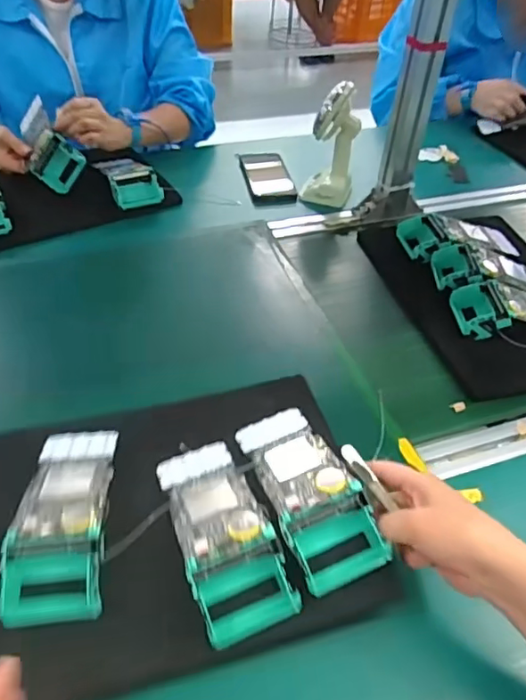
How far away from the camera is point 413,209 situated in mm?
922

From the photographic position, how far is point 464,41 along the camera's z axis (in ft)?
4.133

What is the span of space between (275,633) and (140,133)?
0.846 metres

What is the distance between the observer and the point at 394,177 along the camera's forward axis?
0.858 meters

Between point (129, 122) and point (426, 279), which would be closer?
point (426, 279)

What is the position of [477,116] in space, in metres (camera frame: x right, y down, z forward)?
(0.463, -0.506, 1.199)

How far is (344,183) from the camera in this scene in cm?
92.2

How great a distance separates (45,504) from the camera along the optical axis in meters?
0.450

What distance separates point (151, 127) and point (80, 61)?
0.677 feet

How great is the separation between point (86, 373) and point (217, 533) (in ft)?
1.125

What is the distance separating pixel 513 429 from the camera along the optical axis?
0.600 meters

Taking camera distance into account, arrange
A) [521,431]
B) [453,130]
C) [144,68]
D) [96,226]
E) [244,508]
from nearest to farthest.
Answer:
[244,508] < [521,431] < [96,226] < [144,68] < [453,130]

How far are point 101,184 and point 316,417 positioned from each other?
0.586 metres

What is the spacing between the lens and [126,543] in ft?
1.439

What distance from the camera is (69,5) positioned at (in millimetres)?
994

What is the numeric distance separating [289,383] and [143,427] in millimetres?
158

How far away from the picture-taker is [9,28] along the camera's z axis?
0.988 metres

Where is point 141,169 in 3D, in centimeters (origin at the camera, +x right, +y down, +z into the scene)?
(-19.3, -28.7, 88.2)

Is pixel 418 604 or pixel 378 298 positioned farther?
pixel 378 298

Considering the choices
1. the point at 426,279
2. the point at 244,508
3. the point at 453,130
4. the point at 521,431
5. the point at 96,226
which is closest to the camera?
the point at 244,508

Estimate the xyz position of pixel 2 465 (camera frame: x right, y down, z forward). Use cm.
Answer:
(-24.2, 10.7, 51.5)

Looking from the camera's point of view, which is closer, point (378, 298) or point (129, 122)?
point (378, 298)

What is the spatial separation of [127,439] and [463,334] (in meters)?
0.421
